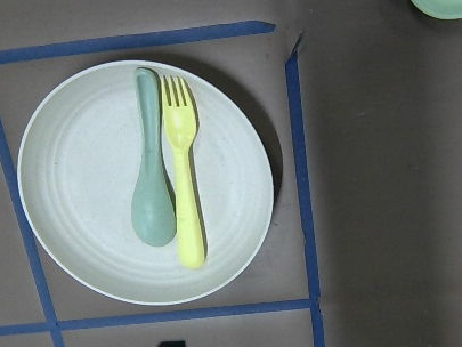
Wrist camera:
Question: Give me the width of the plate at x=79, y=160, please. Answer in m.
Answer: 0.200 metres

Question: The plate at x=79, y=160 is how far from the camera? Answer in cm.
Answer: 43.5 centimetres

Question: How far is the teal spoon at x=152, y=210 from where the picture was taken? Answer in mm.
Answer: 434 millimetres

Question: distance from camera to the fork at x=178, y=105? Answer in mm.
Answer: 407 millimetres

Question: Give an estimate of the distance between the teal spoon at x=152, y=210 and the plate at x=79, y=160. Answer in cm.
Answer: 7.3 centimetres

